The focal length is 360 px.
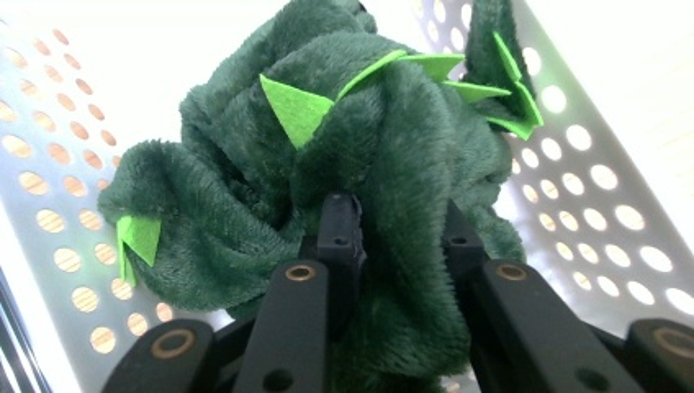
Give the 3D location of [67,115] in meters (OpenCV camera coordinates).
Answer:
(-0.117, -0.034, 0.147)

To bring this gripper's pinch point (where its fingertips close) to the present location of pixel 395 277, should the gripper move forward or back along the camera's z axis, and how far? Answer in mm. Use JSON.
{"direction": "back", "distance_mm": 34}

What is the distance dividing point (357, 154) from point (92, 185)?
0.12 metres

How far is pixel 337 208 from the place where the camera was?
0.09 metres

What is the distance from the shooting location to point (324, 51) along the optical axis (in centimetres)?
9.3

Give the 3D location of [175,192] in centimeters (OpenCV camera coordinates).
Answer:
(-6.1, -0.2, 12.5)

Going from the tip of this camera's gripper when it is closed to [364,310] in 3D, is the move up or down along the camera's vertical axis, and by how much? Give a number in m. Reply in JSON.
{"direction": "down", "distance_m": 0.018}

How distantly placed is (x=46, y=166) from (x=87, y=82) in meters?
0.07

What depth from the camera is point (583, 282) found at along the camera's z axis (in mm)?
146

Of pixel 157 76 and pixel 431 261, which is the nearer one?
pixel 431 261

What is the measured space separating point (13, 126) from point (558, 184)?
193 millimetres

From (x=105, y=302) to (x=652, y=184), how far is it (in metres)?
0.17

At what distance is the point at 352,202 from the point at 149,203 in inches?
2.86

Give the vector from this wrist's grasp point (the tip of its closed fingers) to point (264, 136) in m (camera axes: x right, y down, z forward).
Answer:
(-0.037, -0.027, 0.004)

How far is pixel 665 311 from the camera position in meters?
0.11

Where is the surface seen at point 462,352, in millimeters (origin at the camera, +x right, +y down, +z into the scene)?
(23, 31, 71)

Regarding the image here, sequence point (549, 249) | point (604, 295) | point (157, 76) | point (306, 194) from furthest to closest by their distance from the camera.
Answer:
point (157, 76) → point (549, 249) → point (604, 295) → point (306, 194)

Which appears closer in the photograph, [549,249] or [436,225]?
[436,225]

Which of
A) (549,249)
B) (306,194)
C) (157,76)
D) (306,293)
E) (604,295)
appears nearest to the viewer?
(306,293)

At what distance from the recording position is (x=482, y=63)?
0.10 meters

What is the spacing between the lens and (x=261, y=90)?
11.9 centimetres

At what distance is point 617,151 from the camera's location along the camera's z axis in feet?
0.32

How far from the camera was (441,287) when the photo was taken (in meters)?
0.07

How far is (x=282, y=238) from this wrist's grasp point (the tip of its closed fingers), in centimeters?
3.2

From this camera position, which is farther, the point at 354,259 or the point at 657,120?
the point at 657,120

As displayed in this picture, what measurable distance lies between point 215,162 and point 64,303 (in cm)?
6.5

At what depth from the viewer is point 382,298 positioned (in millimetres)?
81
